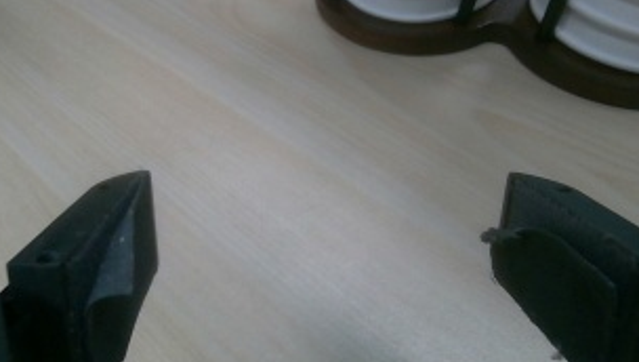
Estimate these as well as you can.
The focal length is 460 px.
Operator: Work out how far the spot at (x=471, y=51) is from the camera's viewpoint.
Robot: Close to 22.5cm.
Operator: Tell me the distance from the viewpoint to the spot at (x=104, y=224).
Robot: The camera is 7.1cm from the spot at (x=104, y=224).
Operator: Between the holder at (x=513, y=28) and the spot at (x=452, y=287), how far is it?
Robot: It's about 13.0cm.
